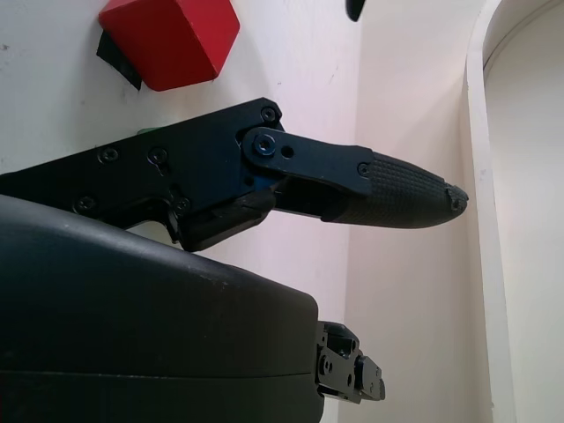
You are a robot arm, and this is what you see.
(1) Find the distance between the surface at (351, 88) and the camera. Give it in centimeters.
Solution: 70.6
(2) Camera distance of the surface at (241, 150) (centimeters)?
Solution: 8.8
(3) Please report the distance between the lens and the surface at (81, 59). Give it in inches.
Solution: 6.2
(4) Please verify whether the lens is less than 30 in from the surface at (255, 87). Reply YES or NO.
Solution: YES.
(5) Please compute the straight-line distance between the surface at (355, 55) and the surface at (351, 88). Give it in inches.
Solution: 4.1
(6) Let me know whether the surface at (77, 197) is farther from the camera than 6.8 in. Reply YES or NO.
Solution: NO.
